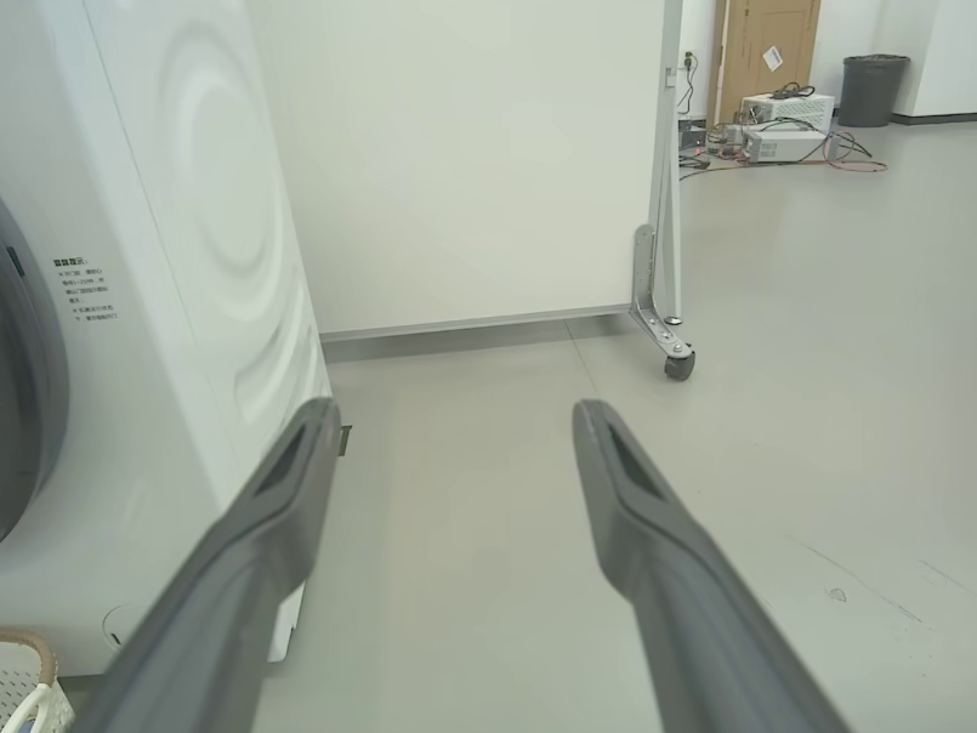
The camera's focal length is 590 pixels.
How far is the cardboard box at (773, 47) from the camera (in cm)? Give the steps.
True size ≈ 43.2 cm
Opposite edges: (715, 42), (813, 51)
Size in pixels = √((813 - 715)² + (51 - 42)²) = 98 px
Distance = focal length · true size / size in pixels = 590 · 43.2 / 98 = 260.1 cm
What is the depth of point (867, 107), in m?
2.408
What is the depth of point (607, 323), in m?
1.222
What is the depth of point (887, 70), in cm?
231.7
